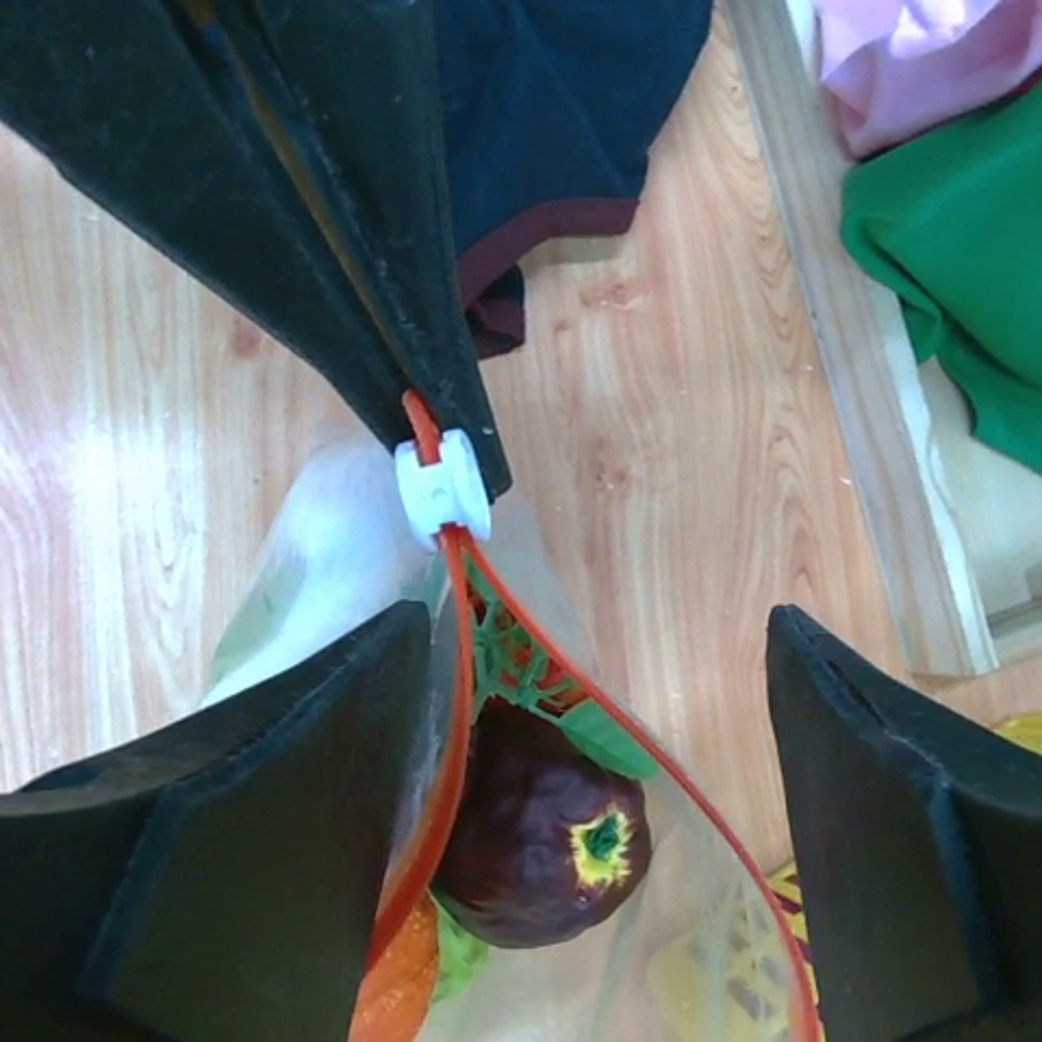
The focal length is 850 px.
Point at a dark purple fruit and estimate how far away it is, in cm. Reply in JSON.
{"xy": [548, 847], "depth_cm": 23.6}
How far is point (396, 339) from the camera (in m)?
0.104
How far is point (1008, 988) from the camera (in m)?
0.062
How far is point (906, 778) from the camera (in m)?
0.077
